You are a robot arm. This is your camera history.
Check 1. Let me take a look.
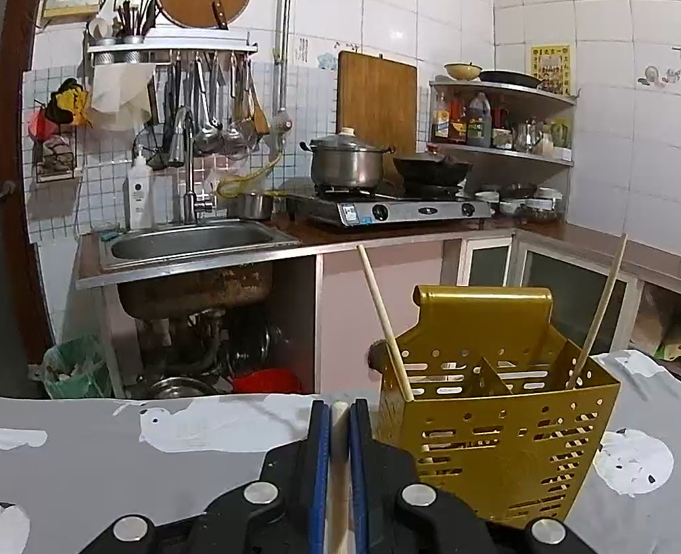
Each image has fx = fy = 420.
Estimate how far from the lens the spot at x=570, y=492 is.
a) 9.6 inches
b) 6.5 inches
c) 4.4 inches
a
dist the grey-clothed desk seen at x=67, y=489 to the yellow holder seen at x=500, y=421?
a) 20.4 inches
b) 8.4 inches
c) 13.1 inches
c
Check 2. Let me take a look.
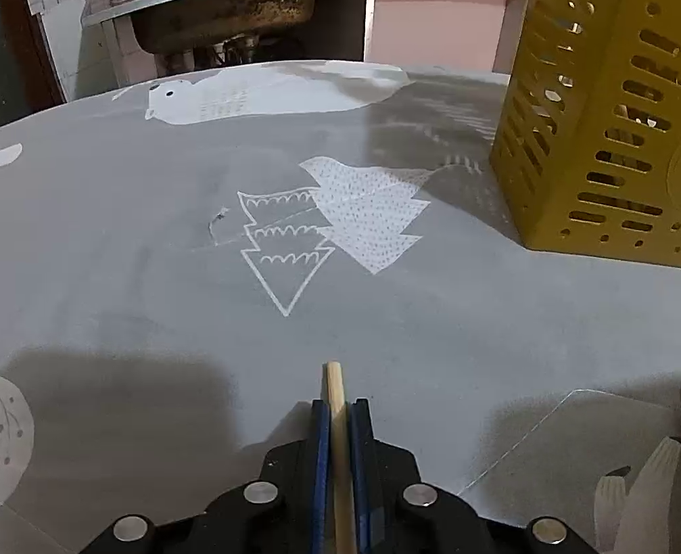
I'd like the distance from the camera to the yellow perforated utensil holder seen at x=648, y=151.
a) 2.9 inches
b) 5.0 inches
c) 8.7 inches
b
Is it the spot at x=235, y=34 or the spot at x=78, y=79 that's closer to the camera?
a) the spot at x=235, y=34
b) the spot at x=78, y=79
a
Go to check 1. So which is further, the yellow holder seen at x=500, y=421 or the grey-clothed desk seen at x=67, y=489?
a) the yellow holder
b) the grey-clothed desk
b
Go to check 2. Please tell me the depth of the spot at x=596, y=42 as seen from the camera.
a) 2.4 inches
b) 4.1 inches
b
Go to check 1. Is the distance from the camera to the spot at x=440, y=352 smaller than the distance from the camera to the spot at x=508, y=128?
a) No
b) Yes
b
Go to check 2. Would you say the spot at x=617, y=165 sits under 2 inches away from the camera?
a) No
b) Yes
a
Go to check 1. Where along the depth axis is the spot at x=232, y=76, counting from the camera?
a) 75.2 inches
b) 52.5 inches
b
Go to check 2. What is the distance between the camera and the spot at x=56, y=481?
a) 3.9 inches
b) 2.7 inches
a
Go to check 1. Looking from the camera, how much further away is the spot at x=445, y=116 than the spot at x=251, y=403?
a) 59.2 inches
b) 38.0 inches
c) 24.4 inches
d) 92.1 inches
a
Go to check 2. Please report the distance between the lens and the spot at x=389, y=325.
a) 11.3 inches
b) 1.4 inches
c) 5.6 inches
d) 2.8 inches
c
